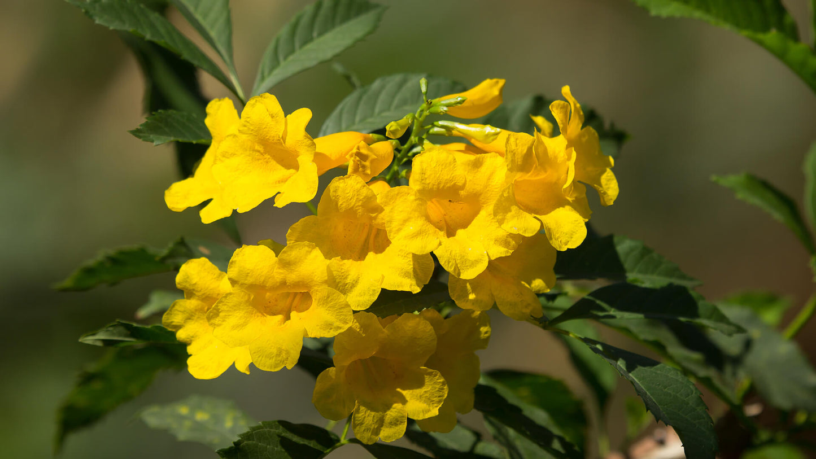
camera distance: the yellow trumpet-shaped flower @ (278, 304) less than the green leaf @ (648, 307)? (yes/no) Yes.
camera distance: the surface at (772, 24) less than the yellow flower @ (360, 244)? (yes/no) No.
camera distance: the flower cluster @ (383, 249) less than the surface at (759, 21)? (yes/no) Yes.
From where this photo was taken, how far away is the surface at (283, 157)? 21.1 centimetres.
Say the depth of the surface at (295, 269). 18.4 centimetres.
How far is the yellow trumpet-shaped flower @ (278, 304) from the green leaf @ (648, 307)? 12.7 centimetres.
